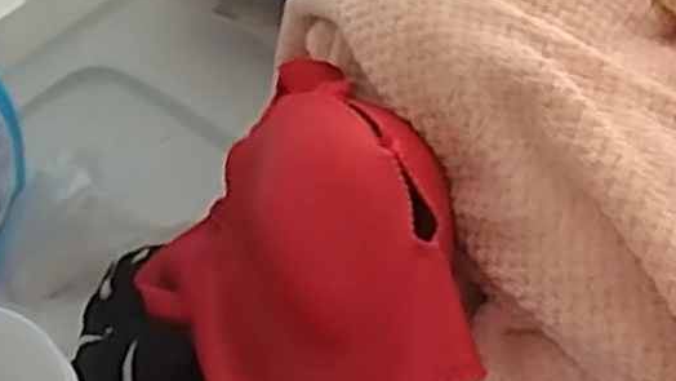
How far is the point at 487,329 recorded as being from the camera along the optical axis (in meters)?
0.47

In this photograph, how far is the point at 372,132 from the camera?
450 millimetres

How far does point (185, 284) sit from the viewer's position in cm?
53.9

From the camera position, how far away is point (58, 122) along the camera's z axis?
694 millimetres

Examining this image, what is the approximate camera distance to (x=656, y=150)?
43.5cm

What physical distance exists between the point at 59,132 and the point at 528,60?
356 mm

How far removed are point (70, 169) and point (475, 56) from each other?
0.28 metres

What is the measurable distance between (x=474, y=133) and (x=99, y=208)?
0.866ft

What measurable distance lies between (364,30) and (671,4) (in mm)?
165

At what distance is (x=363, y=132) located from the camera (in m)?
0.45

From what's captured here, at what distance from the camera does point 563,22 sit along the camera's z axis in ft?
1.64

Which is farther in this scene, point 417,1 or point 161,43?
point 161,43

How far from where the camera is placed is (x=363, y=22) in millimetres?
481

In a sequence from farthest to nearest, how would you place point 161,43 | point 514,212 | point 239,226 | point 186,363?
point 161,43, point 239,226, point 186,363, point 514,212

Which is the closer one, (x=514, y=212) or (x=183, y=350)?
(x=514, y=212)

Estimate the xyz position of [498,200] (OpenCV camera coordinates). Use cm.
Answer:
(7.0, 0.5, 44.5)

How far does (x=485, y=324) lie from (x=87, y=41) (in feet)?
1.48

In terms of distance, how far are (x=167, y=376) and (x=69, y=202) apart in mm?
149

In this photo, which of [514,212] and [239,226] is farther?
[239,226]

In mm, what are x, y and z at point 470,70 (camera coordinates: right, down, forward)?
(58, -52, 447)

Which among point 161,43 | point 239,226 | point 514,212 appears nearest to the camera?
point 514,212

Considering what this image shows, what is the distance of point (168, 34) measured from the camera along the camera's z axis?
81.1cm

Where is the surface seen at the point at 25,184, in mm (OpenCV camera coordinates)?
(-195, -4, 627)
